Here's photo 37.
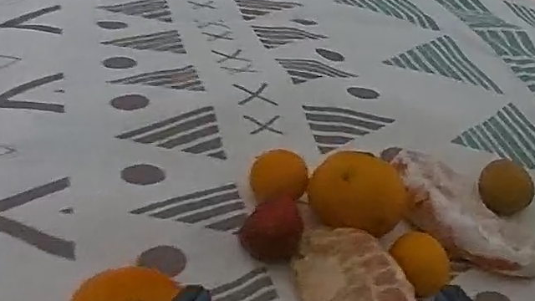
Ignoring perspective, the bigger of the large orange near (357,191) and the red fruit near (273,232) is the large orange.
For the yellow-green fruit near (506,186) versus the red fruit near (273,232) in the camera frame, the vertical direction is up.
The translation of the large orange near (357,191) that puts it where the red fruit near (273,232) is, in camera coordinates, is 3.2 centimeters to the left, 1.5 centimeters down and 1.1 centimeters back.
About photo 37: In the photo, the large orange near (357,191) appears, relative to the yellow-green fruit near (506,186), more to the left.
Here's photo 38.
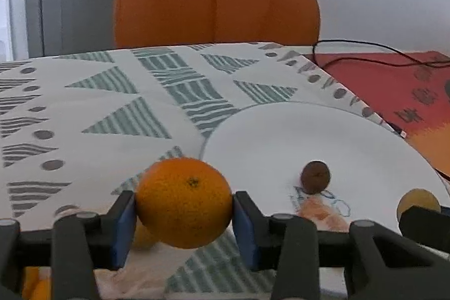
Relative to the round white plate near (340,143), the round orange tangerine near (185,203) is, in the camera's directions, 14.3 centimeters to the left, 0.4 centimeters down and 19.3 centimeters back.
